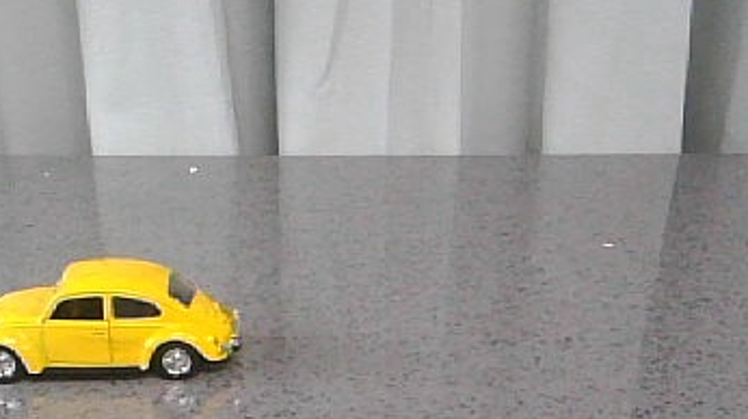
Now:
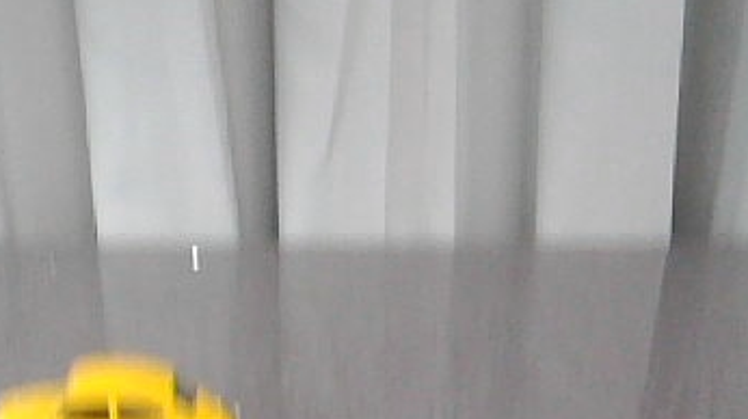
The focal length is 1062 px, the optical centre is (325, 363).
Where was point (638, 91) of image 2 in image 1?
out of view
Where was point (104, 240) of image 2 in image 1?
[100, 151]
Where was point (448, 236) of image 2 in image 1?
[452, 147]
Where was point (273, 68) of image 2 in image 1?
out of view
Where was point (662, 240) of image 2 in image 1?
[673, 152]
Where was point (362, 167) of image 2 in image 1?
[364, 74]
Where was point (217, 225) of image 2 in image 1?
[215, 136]
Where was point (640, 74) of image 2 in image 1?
out of view
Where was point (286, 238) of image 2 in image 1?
[286, 149]
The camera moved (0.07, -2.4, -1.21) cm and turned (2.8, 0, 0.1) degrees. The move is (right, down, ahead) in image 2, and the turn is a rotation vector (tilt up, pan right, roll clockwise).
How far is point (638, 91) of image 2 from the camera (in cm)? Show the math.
Same point in image 1: out of view, so can't triangulate
Depth by eye ≈ 71.6 cm
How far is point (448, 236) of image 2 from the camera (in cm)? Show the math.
Same point in image 1: (452, 147)
Lens distortion: small
With the camera's turn undone = (452, 147) rotated by (-2.8, 0, -0.1) degrees = (451, 200)
Parallax in y = 200 - 236 = -36 px
Pixels from centre = 200 - 363 = -163 px
Depth = (focal length · move down - pixels from centre · move ahead) / parallax = (1062 · (-2.4) - (-163) · (-1.21)) / (-36) = (-2548.8 - 197.23) / (-36) = -2746.03 / (-36) = 76.3 cm
